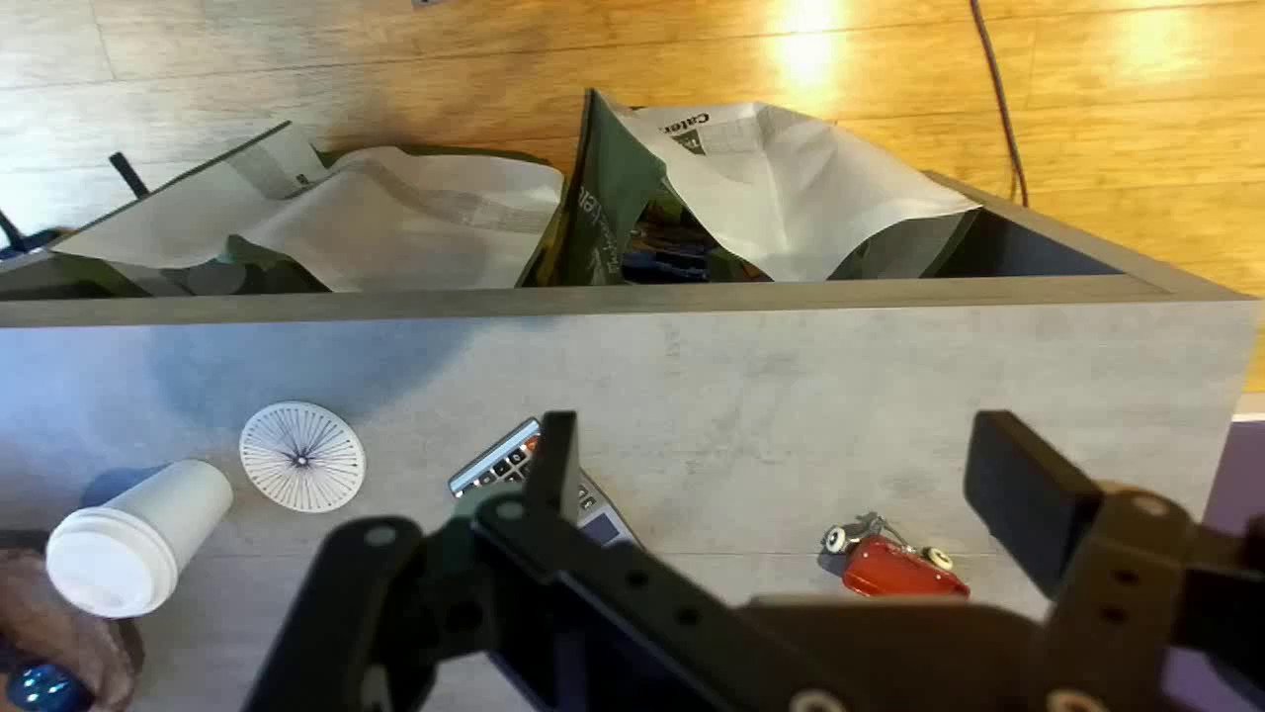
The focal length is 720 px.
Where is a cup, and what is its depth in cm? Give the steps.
Pixel: (137, 545)
Opposite edges: (121, 492), (172, 594)
Apparent span = √((172 − 121)² + (594 − 492)²) = 114 px
Real span ≈ 8.4 cm
Distance = focal length × real span / apparent span = 720 × 8.4 / 114 = 53.1 cm
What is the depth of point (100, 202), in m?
1.321
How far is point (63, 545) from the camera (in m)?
0.495
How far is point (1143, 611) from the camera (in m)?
0.086
